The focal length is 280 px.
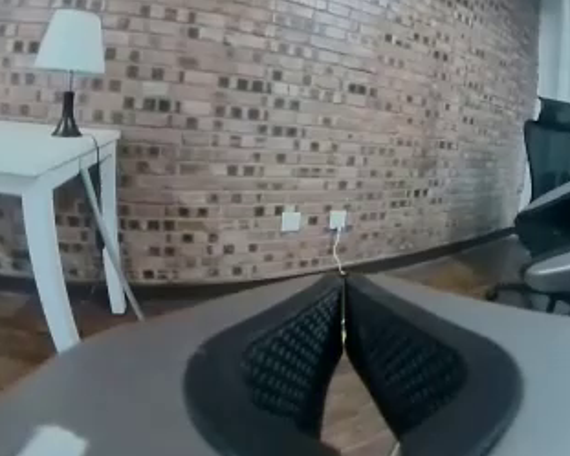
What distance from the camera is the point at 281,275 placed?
148.6cm

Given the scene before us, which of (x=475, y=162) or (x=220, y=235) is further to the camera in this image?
(x=475, y=162)

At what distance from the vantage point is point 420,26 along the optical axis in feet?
3.680

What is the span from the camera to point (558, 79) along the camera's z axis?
1332 millimetres

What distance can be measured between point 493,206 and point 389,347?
2483 mm

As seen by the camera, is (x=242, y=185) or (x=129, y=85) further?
(x=242, y=185)

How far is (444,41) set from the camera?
1.197 meters

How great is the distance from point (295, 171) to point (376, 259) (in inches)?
30.66

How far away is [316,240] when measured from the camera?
4.816 feet

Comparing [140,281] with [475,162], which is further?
[475,162]

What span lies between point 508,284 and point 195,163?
1.707m

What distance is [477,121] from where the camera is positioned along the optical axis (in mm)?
1515

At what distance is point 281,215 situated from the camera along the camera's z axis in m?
1.348

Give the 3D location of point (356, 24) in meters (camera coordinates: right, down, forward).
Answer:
(0.318, -0.965, 1.044)

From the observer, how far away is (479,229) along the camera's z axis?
193.8 cm

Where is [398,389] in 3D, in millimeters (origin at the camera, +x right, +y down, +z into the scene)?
(33, 53, 82)

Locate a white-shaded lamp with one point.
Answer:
(72, 46)

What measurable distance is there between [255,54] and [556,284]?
1.197 m
